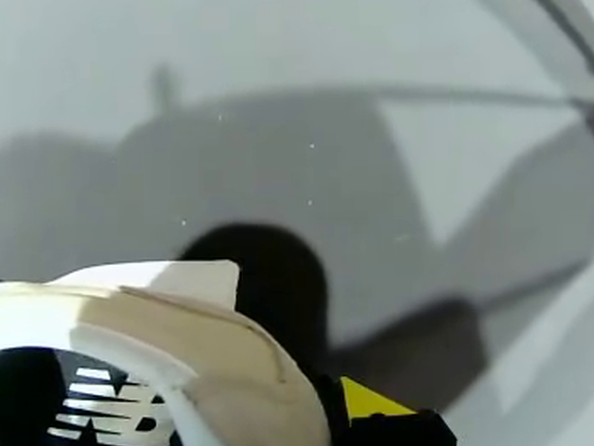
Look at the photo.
The spot at pixel (90, 185) is how far from the camera, in cm? Just the number. 14.0
Depth estimate for the spot at pixel (443, 238), please. Use cm. Just the number. 17.8
Range to the spot at pixel (287, 185), in cm? Just the number. 16.1
How far into the scene is the spot at pixel (384, 297), counting from the camera, in cm? Just the number. 16.9
The spot at pixel (477, 285) is how far from the camera, in cm? Just the number. 18.2
